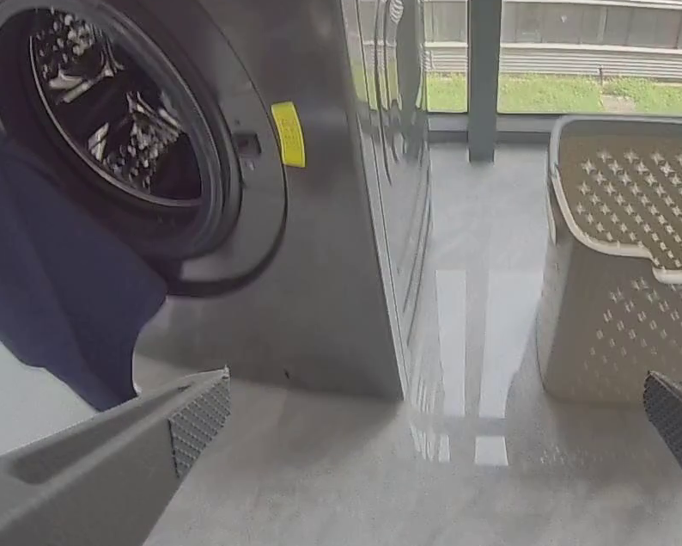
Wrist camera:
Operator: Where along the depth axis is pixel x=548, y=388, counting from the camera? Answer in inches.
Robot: 25.0 in
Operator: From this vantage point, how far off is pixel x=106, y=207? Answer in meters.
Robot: 0.563 m
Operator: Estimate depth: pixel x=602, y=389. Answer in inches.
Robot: 22.5 in
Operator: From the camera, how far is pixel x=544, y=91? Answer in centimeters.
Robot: 98.1 cm
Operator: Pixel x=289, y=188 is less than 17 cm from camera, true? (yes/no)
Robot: no
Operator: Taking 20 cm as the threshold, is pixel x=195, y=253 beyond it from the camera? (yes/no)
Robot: yes
